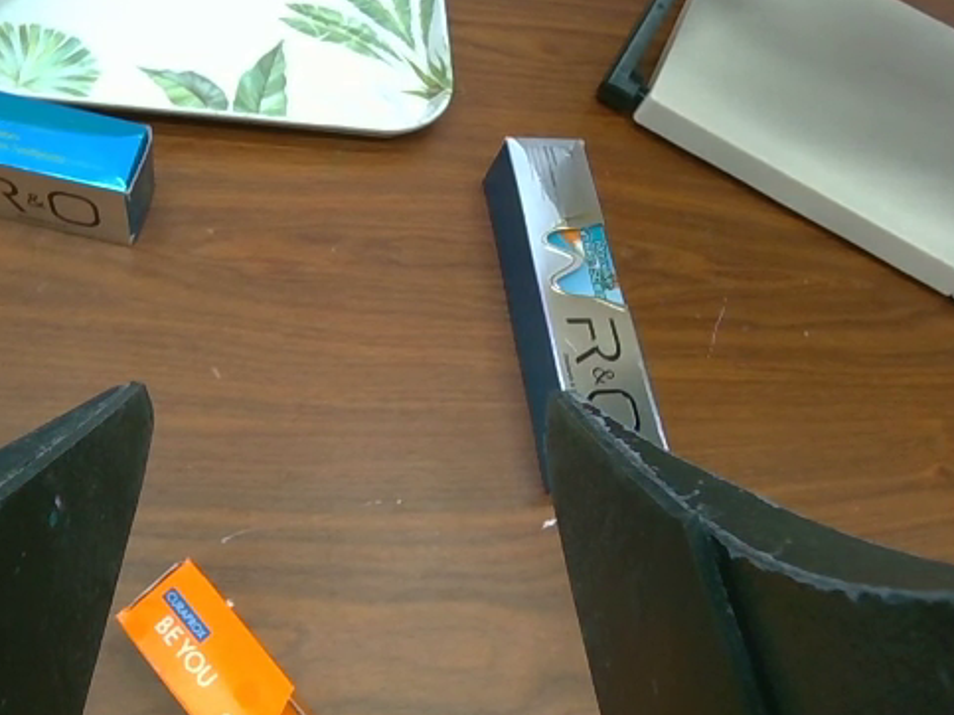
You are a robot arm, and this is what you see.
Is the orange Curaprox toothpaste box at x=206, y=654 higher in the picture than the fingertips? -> No
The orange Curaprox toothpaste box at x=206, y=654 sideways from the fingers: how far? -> Left 5.7 centimeters
